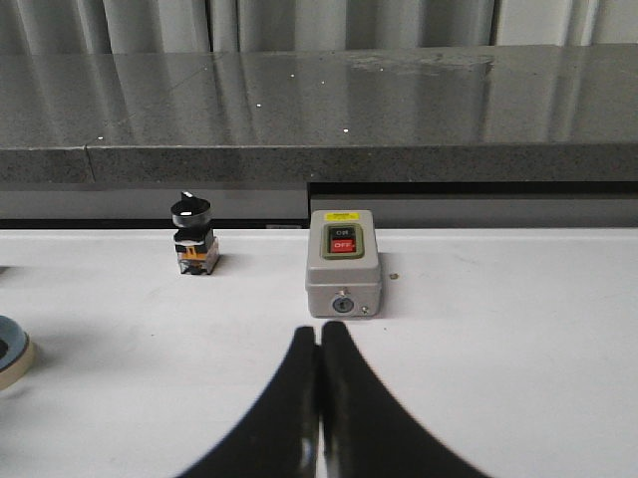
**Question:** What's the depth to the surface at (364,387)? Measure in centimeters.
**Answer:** 8.3 cm.

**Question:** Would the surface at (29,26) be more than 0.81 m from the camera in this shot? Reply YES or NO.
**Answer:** YES.

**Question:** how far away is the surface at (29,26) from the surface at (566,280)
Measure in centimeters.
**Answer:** 113.5 cm.

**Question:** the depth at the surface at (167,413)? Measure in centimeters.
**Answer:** 31.9 cm.

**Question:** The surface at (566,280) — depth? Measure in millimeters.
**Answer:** 433 mm.

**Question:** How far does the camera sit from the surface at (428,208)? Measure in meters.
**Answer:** 0.519 m.

